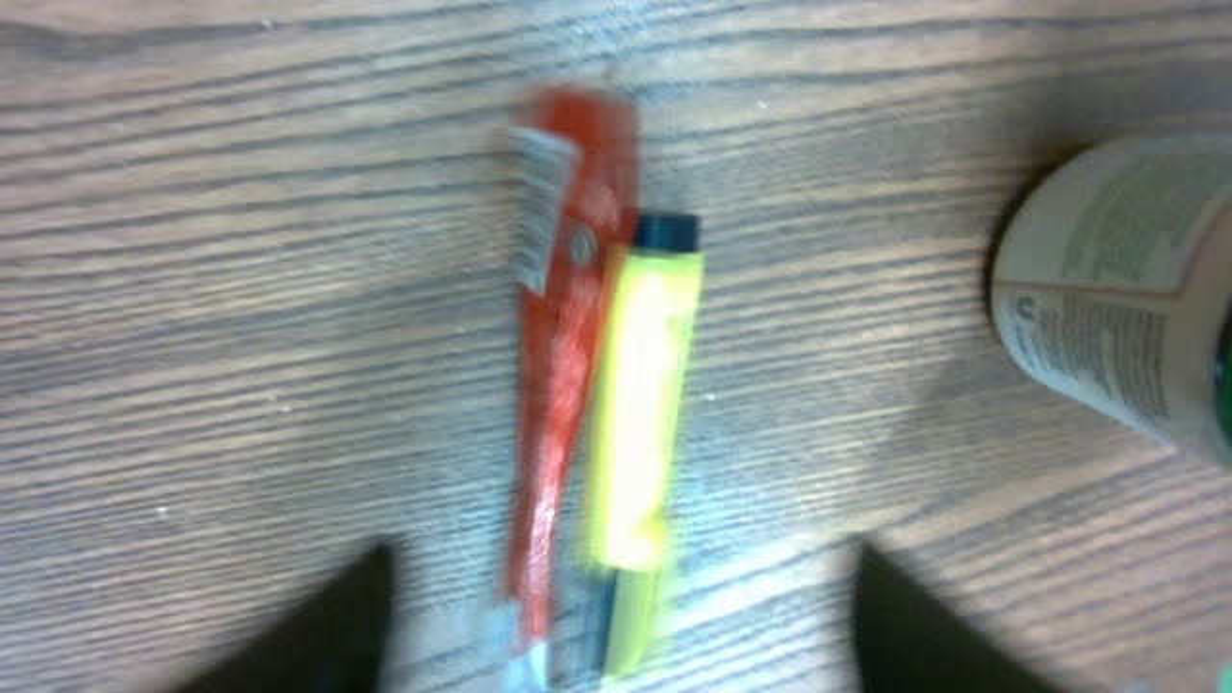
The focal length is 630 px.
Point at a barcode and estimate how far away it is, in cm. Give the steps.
Pixel: (545, 153)
Opposite edges: (544, 131), (548, 275)
Size in the image = sqrt((548 - 544)^2 + (275 - 131)^2) = 144 px
Physical size: about 3.3 cm
Distance = focal length * physical size / size in the image = 630 * 3.3 / 144 = 14.4 cm
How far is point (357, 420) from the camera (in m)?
0.156
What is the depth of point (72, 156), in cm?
13.2
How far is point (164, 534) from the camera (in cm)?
15.9
